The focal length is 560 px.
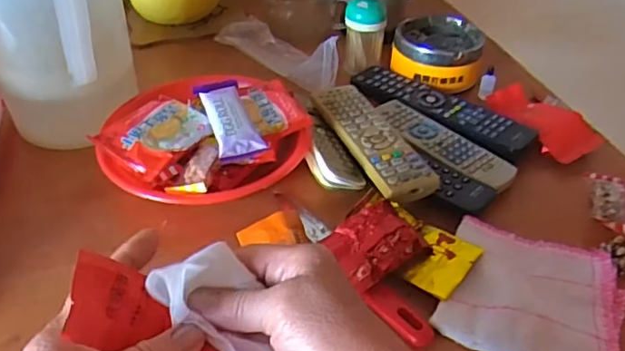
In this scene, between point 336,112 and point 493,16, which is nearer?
point 336,112

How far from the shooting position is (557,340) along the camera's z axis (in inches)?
14.98

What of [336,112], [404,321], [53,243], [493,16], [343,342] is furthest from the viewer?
[493,16]

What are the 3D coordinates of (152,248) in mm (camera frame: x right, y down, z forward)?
(-98, 44, 345)

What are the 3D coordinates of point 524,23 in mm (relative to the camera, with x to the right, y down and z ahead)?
(407, -293, 1076)

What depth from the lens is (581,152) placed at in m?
0.547

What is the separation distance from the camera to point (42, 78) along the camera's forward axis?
0.509 meters

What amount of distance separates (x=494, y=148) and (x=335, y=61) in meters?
0.209

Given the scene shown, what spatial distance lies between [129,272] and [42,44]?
27.2 cm

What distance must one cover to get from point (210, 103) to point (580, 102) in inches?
40.75

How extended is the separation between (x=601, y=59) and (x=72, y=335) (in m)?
1.266

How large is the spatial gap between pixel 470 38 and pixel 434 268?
13.34 inches

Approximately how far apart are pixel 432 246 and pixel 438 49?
27.8 cm

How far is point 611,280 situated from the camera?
421 millimetres

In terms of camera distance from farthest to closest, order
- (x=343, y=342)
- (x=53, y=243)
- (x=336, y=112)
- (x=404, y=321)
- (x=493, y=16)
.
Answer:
(x=493, y=16) > (x=336, y=112) > (x=53, y=243) > (x=404, y=321) > (x=343, y=342)

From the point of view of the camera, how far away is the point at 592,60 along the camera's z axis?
1222 millimetres

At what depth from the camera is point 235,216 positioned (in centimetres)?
49.7

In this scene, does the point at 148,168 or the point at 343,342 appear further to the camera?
the point at 148,168

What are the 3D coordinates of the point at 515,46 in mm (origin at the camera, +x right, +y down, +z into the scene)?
(394, -250, 1088)

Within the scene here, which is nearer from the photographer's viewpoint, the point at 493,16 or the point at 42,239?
the point at 42,239

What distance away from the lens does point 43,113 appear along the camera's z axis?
53.4 centimetres

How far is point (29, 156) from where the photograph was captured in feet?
1.807

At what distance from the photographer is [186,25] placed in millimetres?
758
